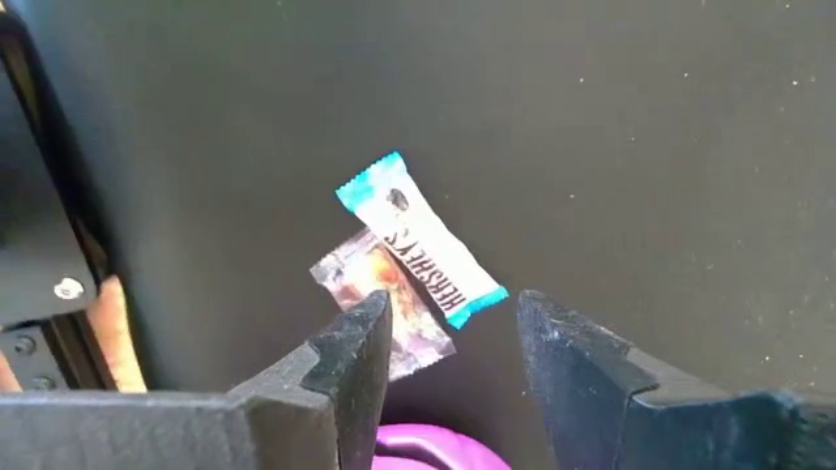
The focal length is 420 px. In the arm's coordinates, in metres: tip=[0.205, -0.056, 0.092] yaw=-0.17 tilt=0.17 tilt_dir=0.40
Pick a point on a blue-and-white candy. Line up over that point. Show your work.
Blue-and-white candy: pixel (421, 256)
Going straight down, the gripper lands at: (413, 228)
Error right in the picture ~ 0.005 m
Error up in the picture ~ -0.014 m
Picture right, in the arm's axes = (cos(yaw), sin(yaw)) = (cos(-0.17), sin(-0.17)) = (0.986, -0.169)
Picture up, in the arm's axes = (-sin(yaw), cos(yaw)) = (0.169, 0.986)
Move = error right * picture right + error up * picture up = 0.005 * (0.986, -0.169) + (-0.014) * (0.169, 0.986) = (0.003, -0.015) m
Target = tip + move = (0.205, -0.056) + (0.003, -0.015) = (0.208, -0.071) m
Length of the move = sqrt(0.003**2 + (-0.015)**2) = 0.015 m
Lined up before the move (within 0.02 m)? 0.015 < 0.02, so yes
